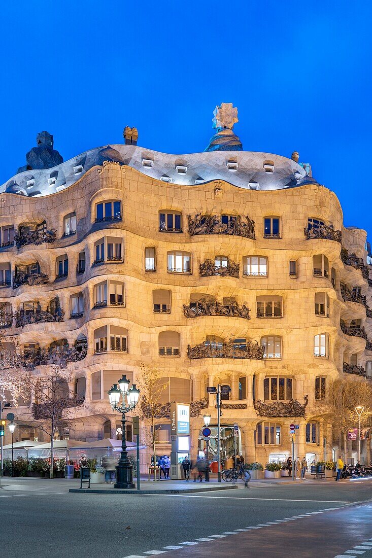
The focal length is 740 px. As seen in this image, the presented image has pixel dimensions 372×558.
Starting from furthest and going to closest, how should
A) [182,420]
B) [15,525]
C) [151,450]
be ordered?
[151,450] → [182,420] → [15,525]

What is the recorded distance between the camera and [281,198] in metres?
65.8

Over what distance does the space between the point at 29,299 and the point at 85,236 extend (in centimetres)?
865

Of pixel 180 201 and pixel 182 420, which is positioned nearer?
pixel 182 420

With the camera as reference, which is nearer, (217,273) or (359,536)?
(359,536)

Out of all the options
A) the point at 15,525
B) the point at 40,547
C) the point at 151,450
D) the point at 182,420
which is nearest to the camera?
the point at 40,547

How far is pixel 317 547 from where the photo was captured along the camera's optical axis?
534 inches

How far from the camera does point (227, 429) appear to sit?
60625mm

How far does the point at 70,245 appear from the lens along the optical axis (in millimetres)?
64000

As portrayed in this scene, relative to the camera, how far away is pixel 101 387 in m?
58.2

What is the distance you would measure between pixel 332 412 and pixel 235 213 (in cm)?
1906

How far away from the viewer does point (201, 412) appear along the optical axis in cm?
5969

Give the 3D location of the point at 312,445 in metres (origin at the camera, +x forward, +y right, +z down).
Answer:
(63.78, 10.91, 14.34)

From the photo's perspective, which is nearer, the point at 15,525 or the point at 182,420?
the point at 15,525

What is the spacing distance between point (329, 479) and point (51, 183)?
124 feet

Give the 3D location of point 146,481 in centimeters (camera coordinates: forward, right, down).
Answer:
(4331, -231, 1181)

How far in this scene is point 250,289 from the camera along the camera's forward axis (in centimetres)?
6444

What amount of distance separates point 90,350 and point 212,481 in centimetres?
1970

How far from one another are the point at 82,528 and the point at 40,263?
53094mm

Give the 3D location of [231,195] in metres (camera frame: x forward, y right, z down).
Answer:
(65.25, 4.02, -7.39)

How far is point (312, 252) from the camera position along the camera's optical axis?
213ft

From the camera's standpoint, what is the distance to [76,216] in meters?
65.2

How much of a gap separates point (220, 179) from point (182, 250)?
7661mm
